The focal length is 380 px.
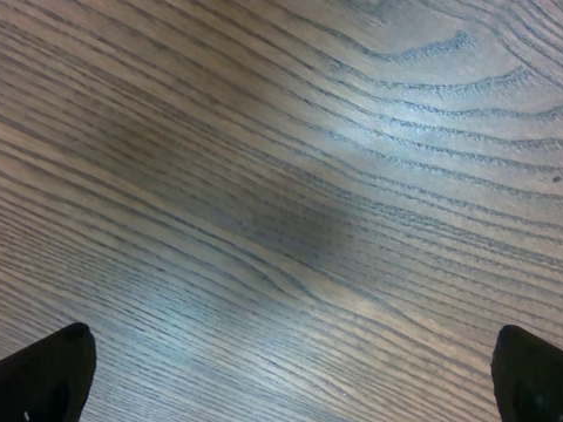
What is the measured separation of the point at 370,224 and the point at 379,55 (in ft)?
0.241

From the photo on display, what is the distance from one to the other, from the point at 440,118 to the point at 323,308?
0.104m

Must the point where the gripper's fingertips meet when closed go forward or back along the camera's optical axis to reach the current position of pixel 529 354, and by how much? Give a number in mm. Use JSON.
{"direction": "back", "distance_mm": 20}

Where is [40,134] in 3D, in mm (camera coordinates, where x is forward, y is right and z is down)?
(167, -105, -34)

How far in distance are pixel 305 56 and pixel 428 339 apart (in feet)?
0.488

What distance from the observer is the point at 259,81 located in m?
0.160

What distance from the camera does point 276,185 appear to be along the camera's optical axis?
172mm

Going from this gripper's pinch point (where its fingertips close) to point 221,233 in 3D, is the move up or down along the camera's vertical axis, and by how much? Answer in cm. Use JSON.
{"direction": "up", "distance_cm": 2.3}

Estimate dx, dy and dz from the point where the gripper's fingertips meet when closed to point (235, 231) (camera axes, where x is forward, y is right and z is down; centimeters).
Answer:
(8.3, -2.3, -2.4)

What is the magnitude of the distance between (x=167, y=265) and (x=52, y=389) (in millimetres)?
106

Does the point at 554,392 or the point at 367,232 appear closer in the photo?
the point at 554,392

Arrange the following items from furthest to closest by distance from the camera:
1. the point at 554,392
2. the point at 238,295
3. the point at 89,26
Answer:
the point at 238,295 → the point at 89,26 → the point at 554,392

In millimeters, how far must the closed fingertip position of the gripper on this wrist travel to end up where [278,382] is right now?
119

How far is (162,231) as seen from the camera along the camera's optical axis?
178mm

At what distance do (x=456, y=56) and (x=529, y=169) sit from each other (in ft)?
0.200

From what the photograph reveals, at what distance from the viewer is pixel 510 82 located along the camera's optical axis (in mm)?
159

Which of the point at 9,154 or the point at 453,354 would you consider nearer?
the point at 9,154

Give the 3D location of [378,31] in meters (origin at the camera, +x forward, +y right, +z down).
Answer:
(0.155, 0.040, -0.074)

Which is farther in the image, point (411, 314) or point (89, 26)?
point (411, 314)

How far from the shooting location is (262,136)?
16.6cm

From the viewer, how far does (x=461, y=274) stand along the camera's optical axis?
18.2 centimetres

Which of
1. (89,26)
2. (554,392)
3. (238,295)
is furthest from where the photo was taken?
(238,295)

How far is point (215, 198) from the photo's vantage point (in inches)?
6.84

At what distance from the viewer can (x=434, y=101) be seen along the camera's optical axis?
0.530 feet

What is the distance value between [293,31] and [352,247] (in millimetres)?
98

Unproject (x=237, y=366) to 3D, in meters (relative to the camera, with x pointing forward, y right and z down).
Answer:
(0.197, -0.023, 0.080)

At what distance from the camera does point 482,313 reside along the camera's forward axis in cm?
18.8
